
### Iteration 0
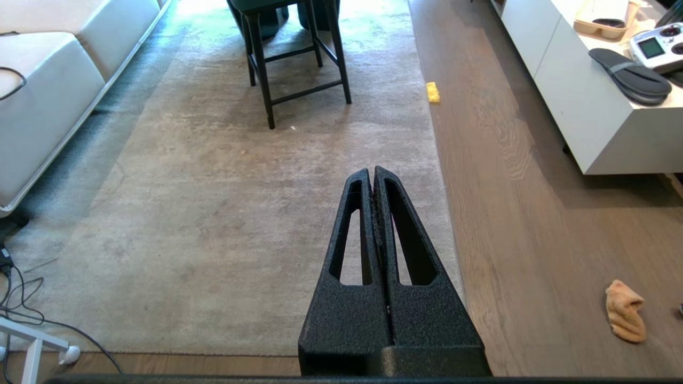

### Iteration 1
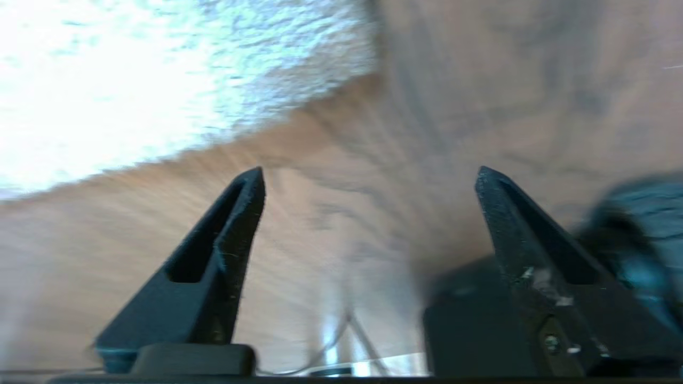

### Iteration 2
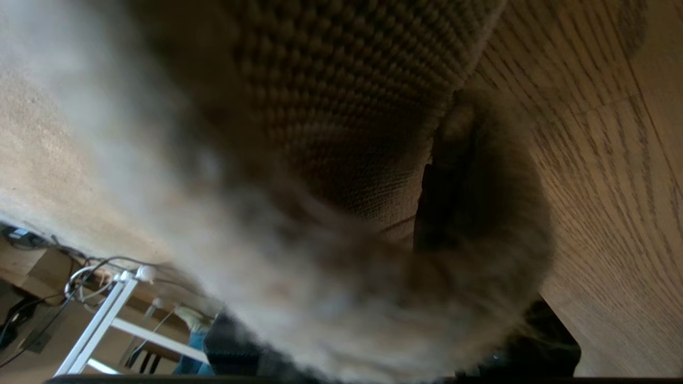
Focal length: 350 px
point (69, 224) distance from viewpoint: 71 centimeters
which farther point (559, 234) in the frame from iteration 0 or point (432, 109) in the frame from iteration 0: Point (432, 109) in the frame from iteration 0
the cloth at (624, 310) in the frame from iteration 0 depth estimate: 98 centimeters
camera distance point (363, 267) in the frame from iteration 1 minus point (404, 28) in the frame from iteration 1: 26 centimeters
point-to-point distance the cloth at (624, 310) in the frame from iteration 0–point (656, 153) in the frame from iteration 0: 55 centimeters
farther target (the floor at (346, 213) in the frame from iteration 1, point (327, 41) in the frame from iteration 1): The floor at (346, 213) in the frame from iteration 1
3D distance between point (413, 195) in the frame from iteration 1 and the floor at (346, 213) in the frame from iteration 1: 6 centimeters
